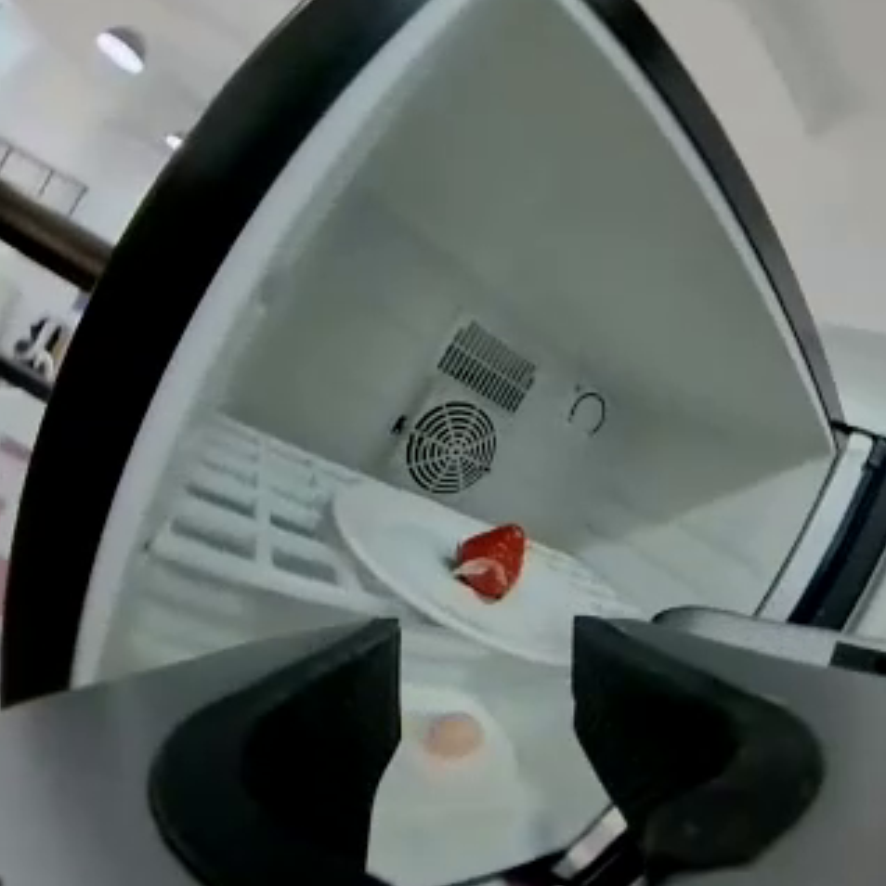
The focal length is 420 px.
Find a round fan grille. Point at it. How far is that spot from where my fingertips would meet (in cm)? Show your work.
Where the fingertips would meet: pixel (517, 614), depth ≈ 11.0 cm
Round fan grille: pixel (449, 449), depth ≈ 33.7 cm
Ahead = object depth - fingertip depth = 33.7 - 11.0 = 22.7 cm
Right of the fingertips ≈ -3.9 cm
Down from the fingertips ≈ -3.0 cm
Total distance = sqrt(ahead^2 + right^2 + down^2) = sqrt(22.7^2 + (-3.9)^2 + (-3.0)^2) = 23.2 cm
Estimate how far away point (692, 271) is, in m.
0.178
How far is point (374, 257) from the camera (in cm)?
27.9
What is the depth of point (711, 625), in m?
0.134
